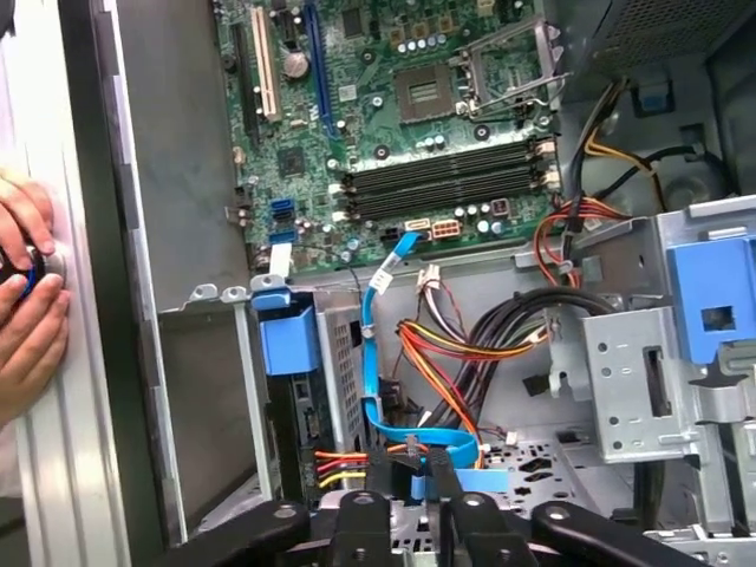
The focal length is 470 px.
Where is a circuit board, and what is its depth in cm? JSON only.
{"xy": [360, 144], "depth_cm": 35.9}
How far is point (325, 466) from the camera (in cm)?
21.7
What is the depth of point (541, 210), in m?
0.33
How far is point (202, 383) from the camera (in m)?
0.29
